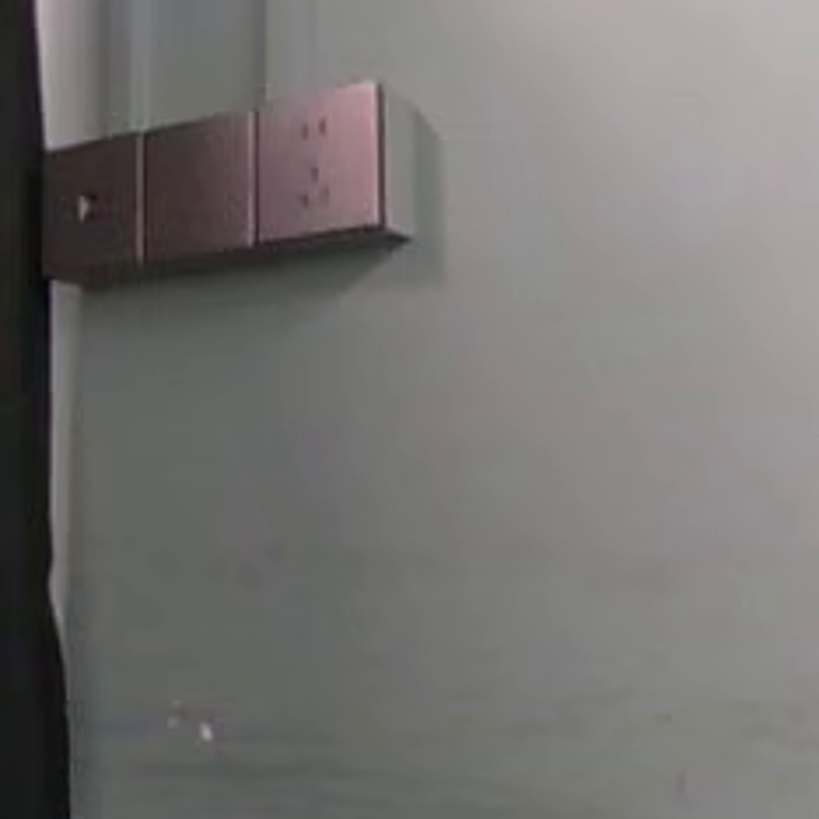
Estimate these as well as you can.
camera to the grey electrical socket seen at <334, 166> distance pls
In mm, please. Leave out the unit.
787
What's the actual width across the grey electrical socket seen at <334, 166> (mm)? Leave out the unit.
93
